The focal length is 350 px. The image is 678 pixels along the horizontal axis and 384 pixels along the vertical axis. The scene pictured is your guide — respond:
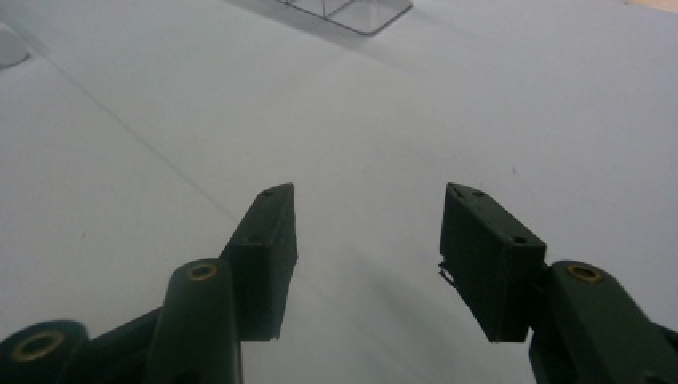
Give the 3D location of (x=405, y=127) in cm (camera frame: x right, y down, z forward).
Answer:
(3.7, -3.6, 19.3)

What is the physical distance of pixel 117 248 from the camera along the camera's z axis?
15.9 cm

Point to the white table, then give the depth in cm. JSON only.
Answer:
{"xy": [480, 103], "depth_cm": 20.1}

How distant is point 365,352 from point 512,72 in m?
0.187

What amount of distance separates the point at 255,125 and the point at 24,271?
0.419 feet

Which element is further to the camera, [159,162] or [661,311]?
[159,162]

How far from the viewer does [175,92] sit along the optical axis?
225 millimetres

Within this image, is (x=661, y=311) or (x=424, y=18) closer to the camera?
(x=661, y=311)

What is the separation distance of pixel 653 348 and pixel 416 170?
13.0 centimetres

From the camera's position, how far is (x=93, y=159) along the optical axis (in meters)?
0.194

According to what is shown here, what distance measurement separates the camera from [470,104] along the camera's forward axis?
0.201 metres

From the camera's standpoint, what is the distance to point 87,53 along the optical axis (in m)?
0.265

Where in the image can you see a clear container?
(352, 13)

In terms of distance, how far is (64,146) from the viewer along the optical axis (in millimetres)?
202

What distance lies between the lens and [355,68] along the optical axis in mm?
227

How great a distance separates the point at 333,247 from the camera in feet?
0.504

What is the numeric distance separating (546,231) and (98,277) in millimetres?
198

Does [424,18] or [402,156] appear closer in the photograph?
[402,156]

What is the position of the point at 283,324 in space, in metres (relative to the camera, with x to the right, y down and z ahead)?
(-0.021, 0.052, 0.136)
